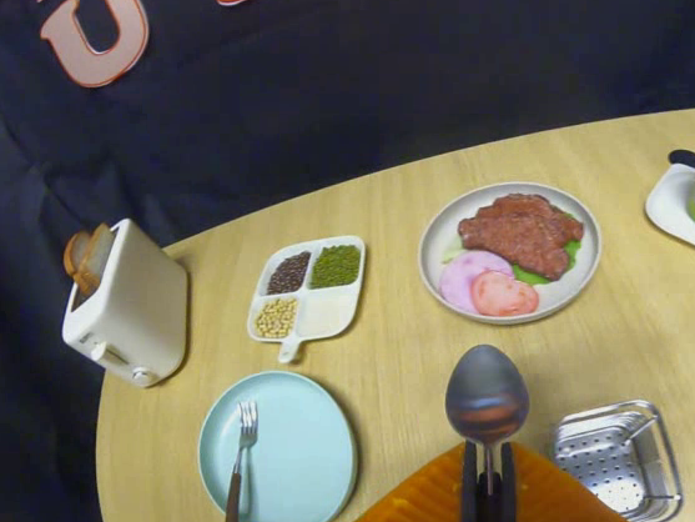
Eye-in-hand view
Based on this photo, what's the distance between the light blue plate near 306,456 and the metal cutlery holder near 620,456?
Answer:
29.4 centimetres.
how far away is the light blue plate near 306,456 from the camera in this shot
Answer:
37.1 centimetres.
Estimate how far from the lens the point at 212,104 is.
Answer:
63.7 centimetres.
The fork near 241,471 — depth?
Answer:
38.4 centimetres.
